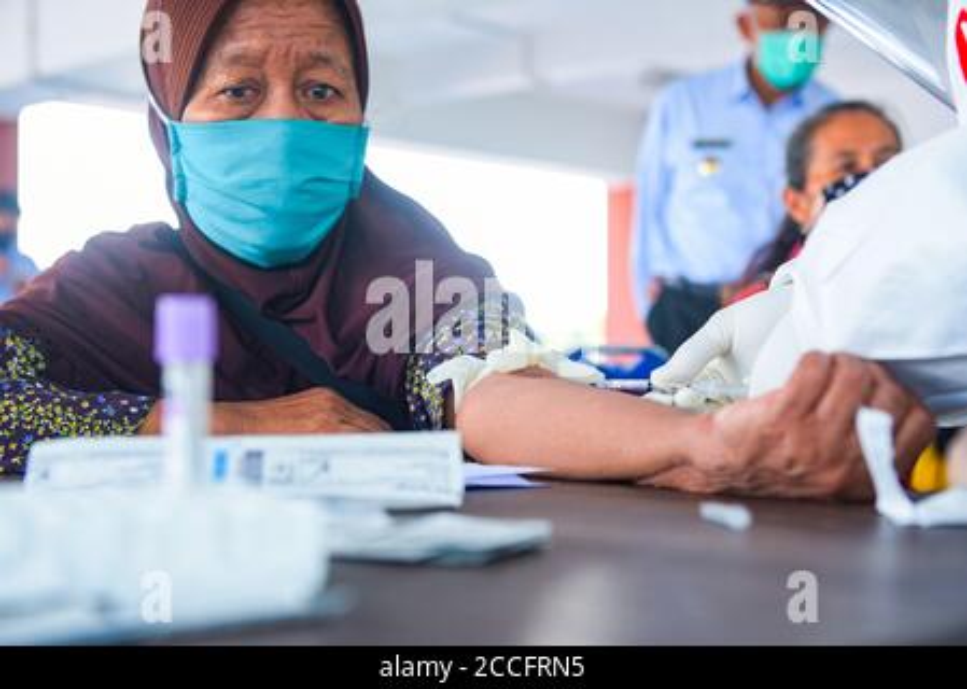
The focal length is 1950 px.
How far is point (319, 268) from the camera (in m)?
1.660
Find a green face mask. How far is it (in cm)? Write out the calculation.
Location: (789, 57)
Edges: (757, 63), (821, 50)
Apparent size = sqrt((821 - 757)^2 + (63 - 50)^2) = 65 px
Real size: about 10.8 cm
Distance = focal length * real size / apparent size = 1950 * 10.8 / 65 = 324.0 cm
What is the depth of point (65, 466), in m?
1.071
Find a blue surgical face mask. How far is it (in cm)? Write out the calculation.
Location: (268, 184)
Edges: (175, 181), (360, 184)
Apparent size = sqrt((360 - 175)^2 + (184 - 181)^2) = 185 px
Real size: about 15.8 cm
Distance = focal length * real size / apparent size = 1950 * 15.8 / 185 = 166.5 cm
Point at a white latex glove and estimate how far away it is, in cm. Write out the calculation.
Location: (722, 354)
Edges: (660, 401), (791, 287)
Apparent size = sqrt((791 - 660)^2 + (401 - 287)^2) = 174 px
Real size: about 11.8 cm
Distance = focal length * real size / apparent size = 1950 * 11.8 / 174 = 132.2 cm
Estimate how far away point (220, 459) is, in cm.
101.9
